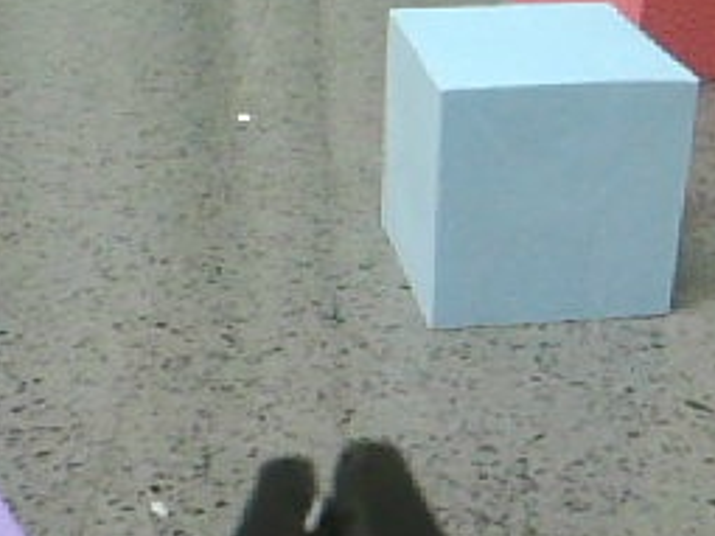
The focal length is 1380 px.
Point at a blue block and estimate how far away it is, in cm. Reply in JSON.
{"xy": [539, 119], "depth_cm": 31.1}
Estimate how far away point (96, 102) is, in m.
0.455
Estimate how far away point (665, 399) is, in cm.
29.9
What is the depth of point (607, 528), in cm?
25.8
